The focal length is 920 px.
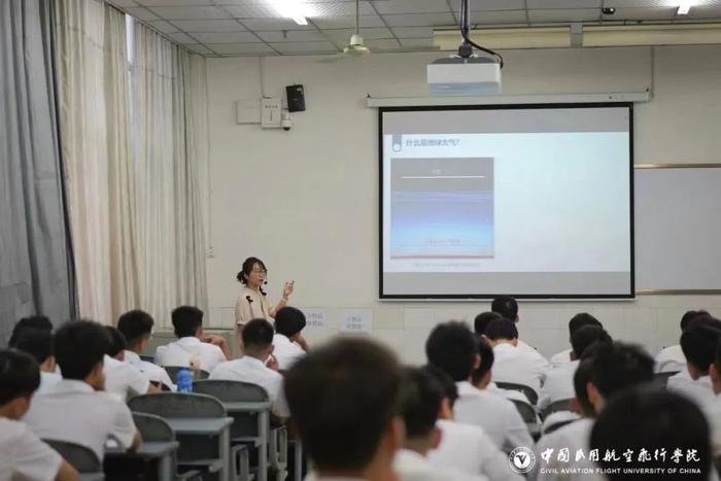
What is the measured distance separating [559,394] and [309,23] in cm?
428

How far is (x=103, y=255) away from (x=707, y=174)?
529cm

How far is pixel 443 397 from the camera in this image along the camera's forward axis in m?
2.37

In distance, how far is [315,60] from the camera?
29.1ft

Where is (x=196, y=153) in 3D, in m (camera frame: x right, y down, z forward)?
(-1.58, -0.83, 8.84)

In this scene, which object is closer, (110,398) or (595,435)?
(595,435)

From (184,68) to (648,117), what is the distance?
434 cm

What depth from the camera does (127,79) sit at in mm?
7418

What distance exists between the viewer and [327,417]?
132 cm

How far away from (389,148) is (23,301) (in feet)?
13.1

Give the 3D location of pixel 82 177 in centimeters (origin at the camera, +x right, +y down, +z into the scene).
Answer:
(-201, -45, 665)

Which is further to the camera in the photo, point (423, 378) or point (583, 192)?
point (583, 192)

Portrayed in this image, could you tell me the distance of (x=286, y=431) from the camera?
540cm

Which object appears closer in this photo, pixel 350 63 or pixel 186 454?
pixel 186 454

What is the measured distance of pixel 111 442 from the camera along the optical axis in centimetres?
339

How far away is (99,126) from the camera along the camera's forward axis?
696 cm

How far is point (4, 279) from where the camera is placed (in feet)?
18.1

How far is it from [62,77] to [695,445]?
581 cm

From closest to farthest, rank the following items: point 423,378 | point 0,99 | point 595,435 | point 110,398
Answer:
1. point 595,435
2. point 423,378
3. point 110,398
4. point 0,99

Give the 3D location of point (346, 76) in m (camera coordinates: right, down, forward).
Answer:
(-0.13, -1.57, 8.83)

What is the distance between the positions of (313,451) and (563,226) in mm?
7404

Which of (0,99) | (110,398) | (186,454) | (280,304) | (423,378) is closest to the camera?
(423,378)

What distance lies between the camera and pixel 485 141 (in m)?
8.52
